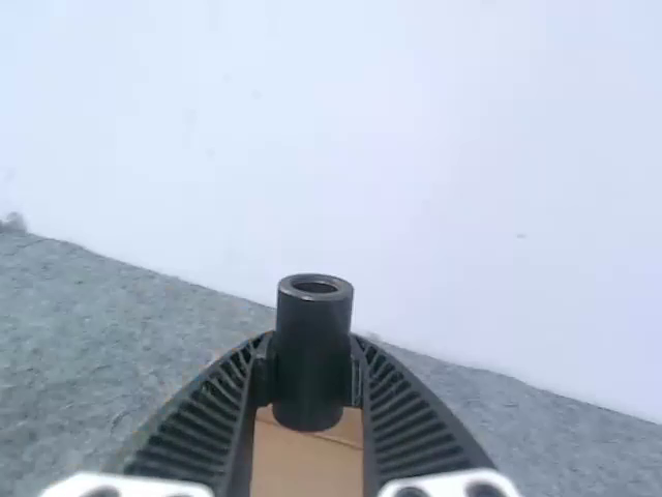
From the camera's viewpoint, the closer of pixel [538, 193] and pixel [138, 270] is pixel [538, 193].
Out of pixel [577, 435] and pixel [464, 454], closest to the camera is pixel [464, 454].
Judging by eye, pixel [503, 263] is 0.406 m from the camera.
From where the picture was taken, pixel [577, 169] is about 0.357 m away.
